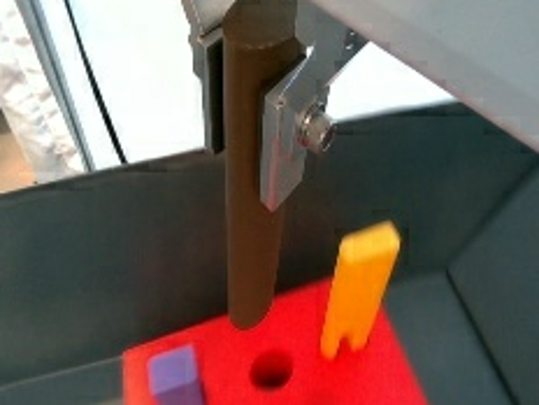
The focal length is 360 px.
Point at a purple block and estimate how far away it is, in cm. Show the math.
Pixel: (175, 382)
Opposite edges: (153, 392), (200, 381)
Size in pixels = sqrt((200 - 153)**2 + (392 - 381)**2) = 48 px
Real size ~ 3.3 cm
Distance = focal length * real size / size in pixels = 360 * 3.3 / 48 = 24.8 cm
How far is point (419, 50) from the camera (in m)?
0.065
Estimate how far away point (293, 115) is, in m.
0.119
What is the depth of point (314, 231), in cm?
34.5
